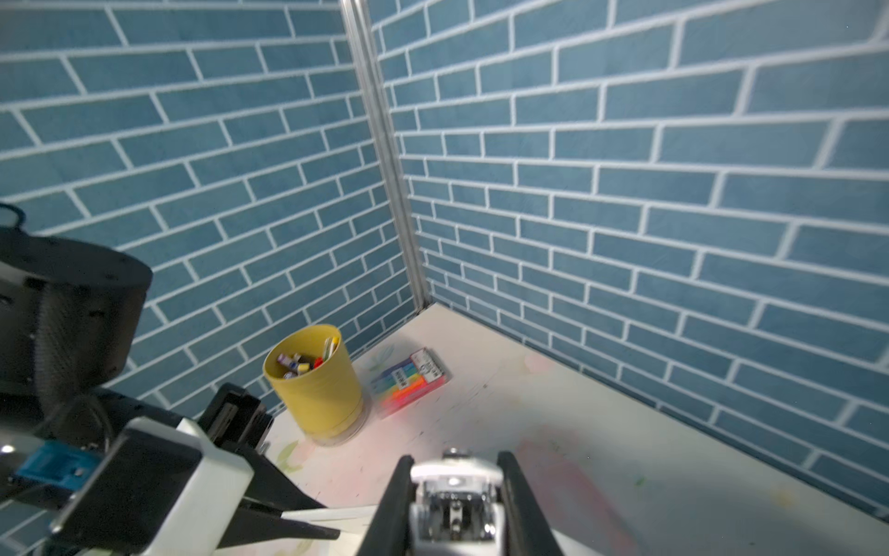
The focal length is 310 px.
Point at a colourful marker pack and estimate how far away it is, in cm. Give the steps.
Pixel: (415, 377)
Edges: (374, 401), (437, 363)
Size in pixels = sqrt((437 - 374)^2 + (401 - 363)^2) = 74 px
Actual size: about 13.7 cm
Depth = focal length * actual size / size in pixels = 310 * 13.7 / 74 = 57.4 cm
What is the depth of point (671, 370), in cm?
46.0
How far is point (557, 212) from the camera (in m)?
0.473
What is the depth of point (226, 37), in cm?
46.1
